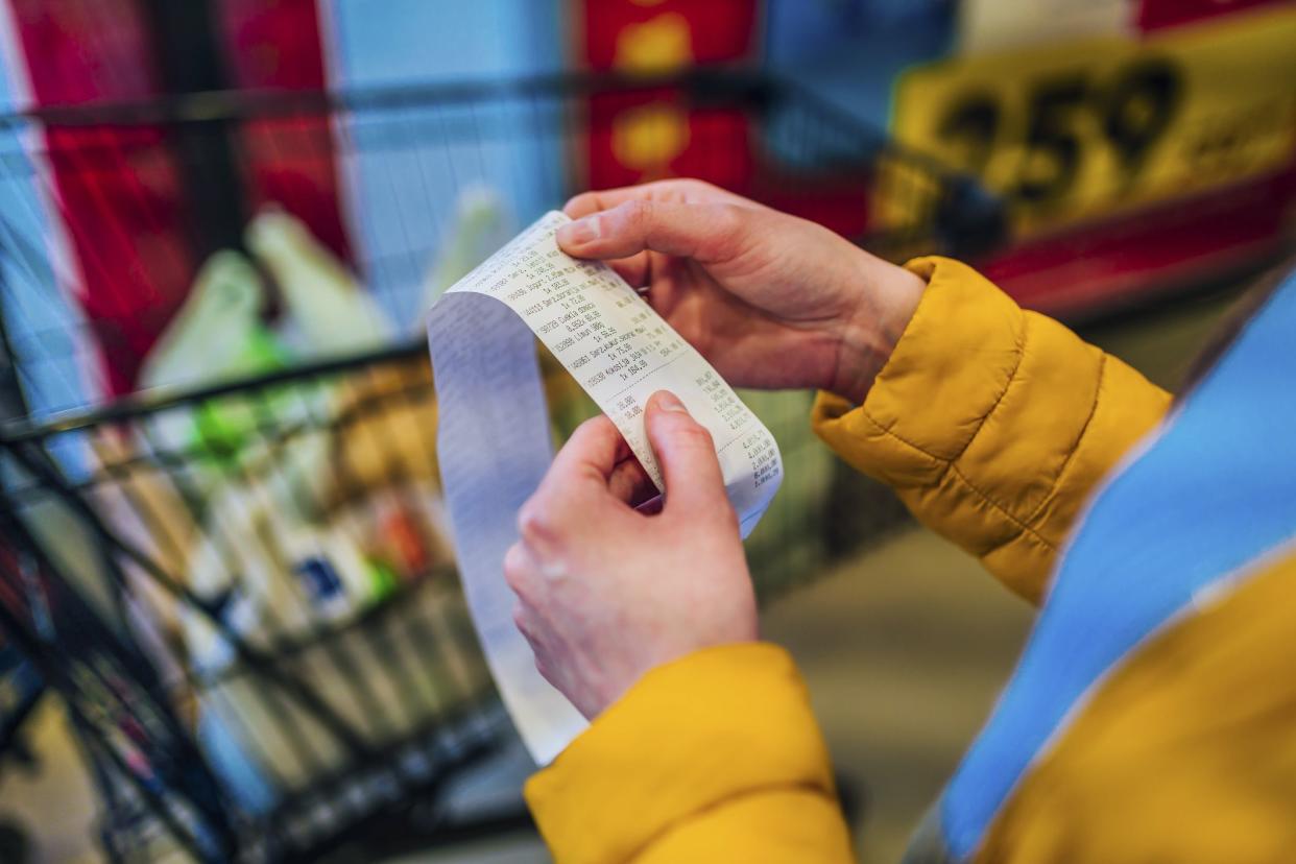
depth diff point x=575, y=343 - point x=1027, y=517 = -5.4 centimeters
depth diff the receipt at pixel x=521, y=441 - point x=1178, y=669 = 16.5 centimeters
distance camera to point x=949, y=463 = 39.8 centimeters
